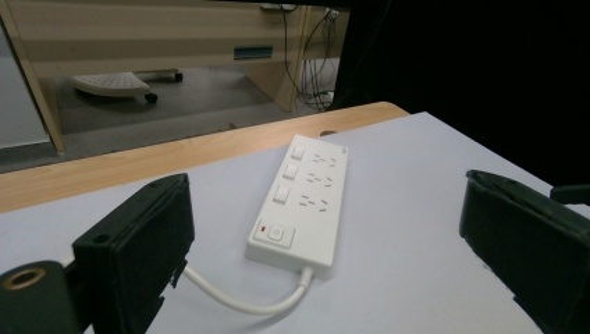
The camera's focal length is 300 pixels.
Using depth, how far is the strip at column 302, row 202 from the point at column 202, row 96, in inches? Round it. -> 67 inches.
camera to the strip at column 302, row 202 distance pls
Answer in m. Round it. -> 0.35 metres.
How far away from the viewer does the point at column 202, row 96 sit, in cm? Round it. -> 187 centimetres.
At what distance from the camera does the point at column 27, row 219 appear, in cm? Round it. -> 30 centimetres.
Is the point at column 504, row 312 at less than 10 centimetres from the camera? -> Nope.
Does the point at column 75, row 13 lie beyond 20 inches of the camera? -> Yep.
